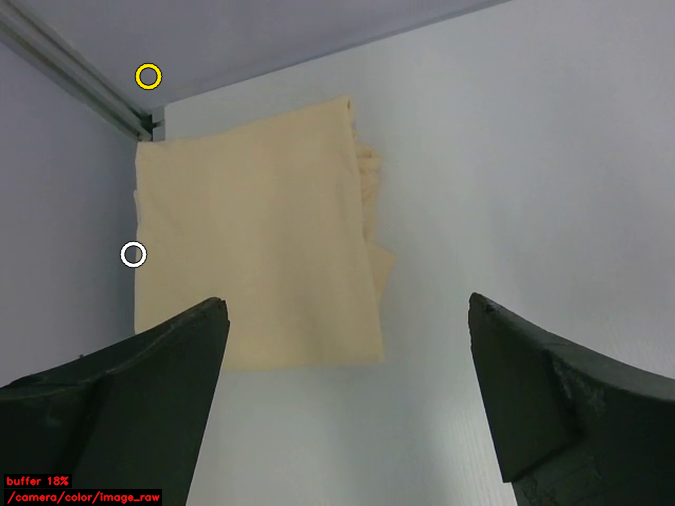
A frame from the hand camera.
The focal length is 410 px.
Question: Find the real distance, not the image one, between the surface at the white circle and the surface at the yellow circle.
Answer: From the surface at the white circle to the surface at the yellow circle it is 8.7 inches.

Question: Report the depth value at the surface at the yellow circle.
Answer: The distance between the camera and the surface at the yellow circle comes out to 19.8 inches.

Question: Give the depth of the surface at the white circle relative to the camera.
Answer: From the viewpoint of this photo, the surface at the white circle is 20.1 inches away.

